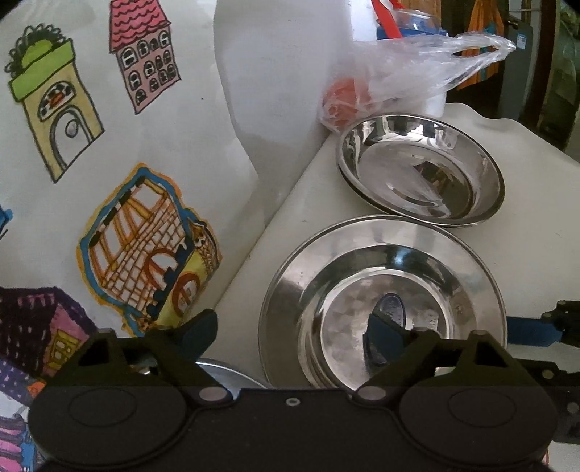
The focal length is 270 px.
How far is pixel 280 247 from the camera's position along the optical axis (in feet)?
0.73

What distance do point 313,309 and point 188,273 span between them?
86 millimetres

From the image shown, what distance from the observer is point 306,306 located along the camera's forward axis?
0.588ft

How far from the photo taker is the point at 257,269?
21.2cm

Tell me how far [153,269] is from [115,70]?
0.352ft

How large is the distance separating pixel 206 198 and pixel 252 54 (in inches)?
4.39

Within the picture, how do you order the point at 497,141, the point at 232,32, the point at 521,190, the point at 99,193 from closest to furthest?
the point at 99,193
the point at 232,32
the point at 521,190
the point at 497,141

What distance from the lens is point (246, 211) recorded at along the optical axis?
0.663 feet

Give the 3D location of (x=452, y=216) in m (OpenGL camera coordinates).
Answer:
(0.139, 0.030, -0.207)

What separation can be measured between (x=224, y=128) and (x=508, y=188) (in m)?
0.29

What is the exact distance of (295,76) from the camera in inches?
8.52

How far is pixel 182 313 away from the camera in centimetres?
16.4

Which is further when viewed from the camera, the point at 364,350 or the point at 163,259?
the point at 364,350

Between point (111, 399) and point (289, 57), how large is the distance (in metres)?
0.26

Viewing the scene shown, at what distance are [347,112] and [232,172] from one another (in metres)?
0.16

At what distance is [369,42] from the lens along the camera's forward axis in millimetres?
224

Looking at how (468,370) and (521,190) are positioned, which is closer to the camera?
(468,370)

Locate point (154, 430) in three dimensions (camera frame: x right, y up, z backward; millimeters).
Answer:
(-29, -37, -42)

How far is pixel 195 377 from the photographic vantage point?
0.07 metres

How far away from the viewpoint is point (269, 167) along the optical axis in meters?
0.23

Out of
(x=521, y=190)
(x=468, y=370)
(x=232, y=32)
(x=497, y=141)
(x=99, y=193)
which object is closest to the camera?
(x=468, y=370)

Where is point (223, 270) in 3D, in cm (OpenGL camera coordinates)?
(-5.1, -1.5, -19.5)

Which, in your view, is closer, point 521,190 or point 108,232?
point 108,232
